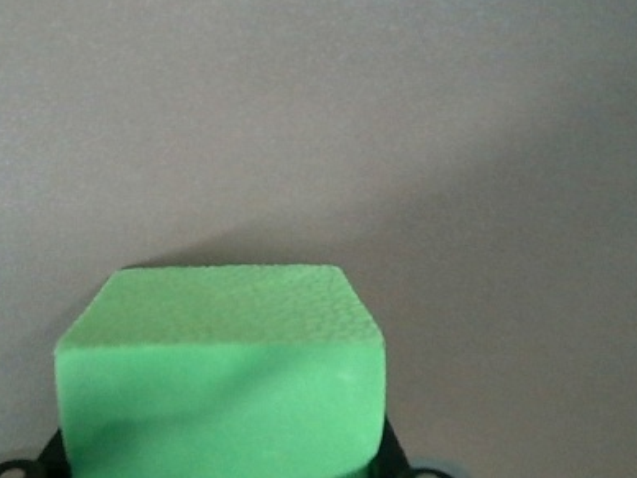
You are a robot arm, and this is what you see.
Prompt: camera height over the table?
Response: 6.6in

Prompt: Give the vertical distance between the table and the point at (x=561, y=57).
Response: 0.0in

